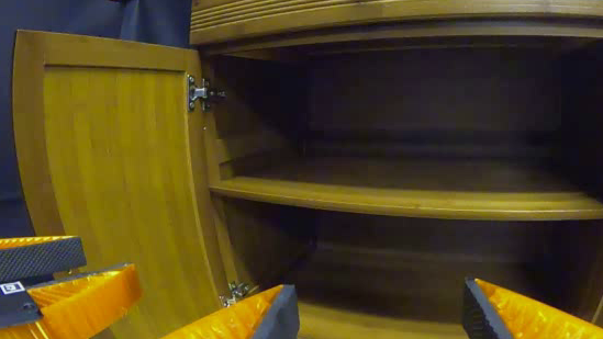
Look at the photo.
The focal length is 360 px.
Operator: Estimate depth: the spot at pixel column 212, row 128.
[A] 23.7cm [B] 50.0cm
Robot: [B]
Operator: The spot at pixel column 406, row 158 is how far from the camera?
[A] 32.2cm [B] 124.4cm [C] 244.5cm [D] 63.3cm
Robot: [D]
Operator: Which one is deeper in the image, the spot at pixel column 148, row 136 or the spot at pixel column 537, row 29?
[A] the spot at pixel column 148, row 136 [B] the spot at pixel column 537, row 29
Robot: [A]
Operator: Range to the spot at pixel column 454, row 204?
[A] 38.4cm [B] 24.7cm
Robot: [A]
